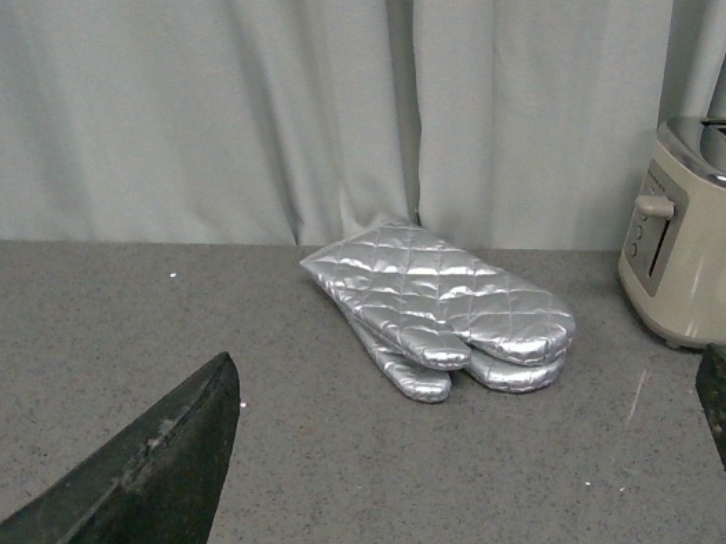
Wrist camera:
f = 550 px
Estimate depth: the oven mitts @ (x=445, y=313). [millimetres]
528 mm.

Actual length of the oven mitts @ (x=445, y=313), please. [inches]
11.0 in.

